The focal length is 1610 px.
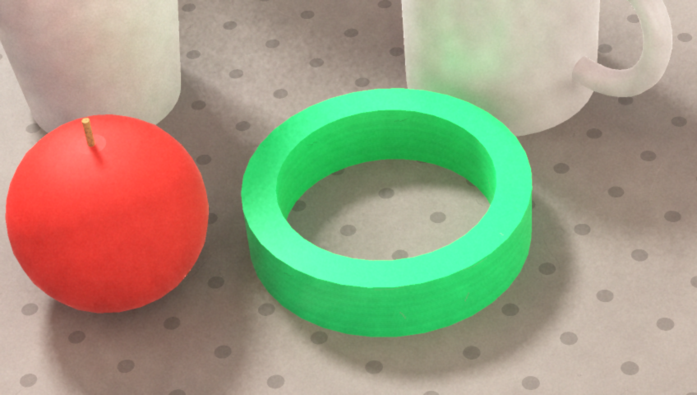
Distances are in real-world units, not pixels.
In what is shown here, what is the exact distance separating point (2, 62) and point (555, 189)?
23.5cm

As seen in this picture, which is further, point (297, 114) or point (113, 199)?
point (297, 114)

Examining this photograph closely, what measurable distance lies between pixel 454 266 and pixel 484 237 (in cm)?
1.6

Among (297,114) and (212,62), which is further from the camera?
(212,62)

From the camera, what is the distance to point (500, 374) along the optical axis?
518 mm

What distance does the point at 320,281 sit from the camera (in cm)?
52.2

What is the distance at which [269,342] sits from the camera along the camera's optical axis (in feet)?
1.756

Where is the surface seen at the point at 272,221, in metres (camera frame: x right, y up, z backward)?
(-0.026, -0.008, -0.543)

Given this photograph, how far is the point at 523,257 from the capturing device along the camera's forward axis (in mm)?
550

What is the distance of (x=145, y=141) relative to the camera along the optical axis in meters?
0.524

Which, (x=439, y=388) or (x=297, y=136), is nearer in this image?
(x=439, y=388)

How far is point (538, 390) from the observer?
1.681 ft

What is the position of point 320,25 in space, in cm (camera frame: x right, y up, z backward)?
(-1.1, 7.0, -65.9)

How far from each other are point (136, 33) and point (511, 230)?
15.7 cm

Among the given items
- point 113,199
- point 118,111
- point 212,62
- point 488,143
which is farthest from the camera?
point 212,62

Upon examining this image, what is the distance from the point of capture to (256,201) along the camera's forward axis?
0.551 m

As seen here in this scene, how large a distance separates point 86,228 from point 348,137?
118 millimetres

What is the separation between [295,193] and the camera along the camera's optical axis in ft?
1.908

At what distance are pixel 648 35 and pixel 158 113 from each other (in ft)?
0.621

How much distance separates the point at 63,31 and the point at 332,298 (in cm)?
14.0

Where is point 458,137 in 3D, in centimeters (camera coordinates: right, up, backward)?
(3.9, 2.1, -57.6)

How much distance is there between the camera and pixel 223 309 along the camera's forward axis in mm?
548

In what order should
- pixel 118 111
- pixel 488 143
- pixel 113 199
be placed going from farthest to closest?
pixel 118 111
pixel 488 143
pixel 113 199
